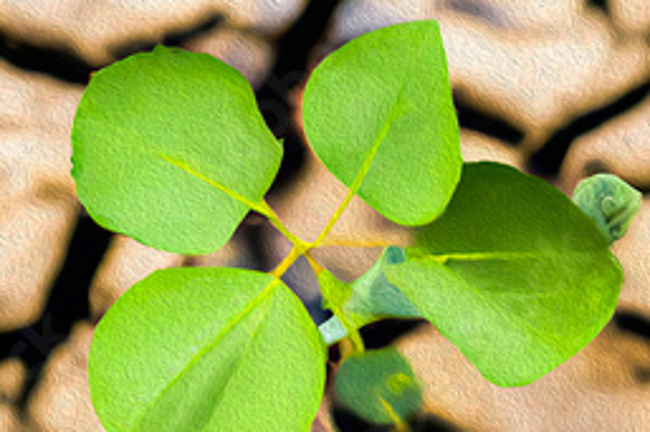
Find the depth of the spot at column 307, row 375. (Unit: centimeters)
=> Roughly 20.4 centimeters.
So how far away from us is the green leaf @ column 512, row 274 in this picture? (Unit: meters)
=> About 0.206 meters.
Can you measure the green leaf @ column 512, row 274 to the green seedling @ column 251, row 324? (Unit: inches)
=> My estimate is 1.4 inches.
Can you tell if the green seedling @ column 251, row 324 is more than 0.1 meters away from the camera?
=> yes
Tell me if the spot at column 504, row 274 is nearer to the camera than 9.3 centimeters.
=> no
